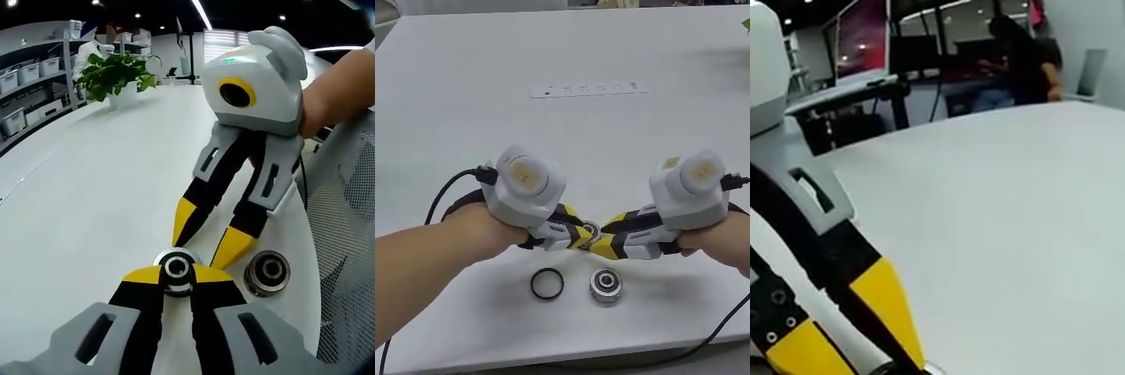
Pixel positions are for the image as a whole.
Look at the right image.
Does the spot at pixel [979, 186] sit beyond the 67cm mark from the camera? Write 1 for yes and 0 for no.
0
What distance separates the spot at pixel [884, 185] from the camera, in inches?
Looks like 15in.
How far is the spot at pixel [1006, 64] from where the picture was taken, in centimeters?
Somewhere near 212cm.
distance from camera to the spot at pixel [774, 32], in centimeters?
Close to 10cm.
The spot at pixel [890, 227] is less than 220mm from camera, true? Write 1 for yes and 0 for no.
0
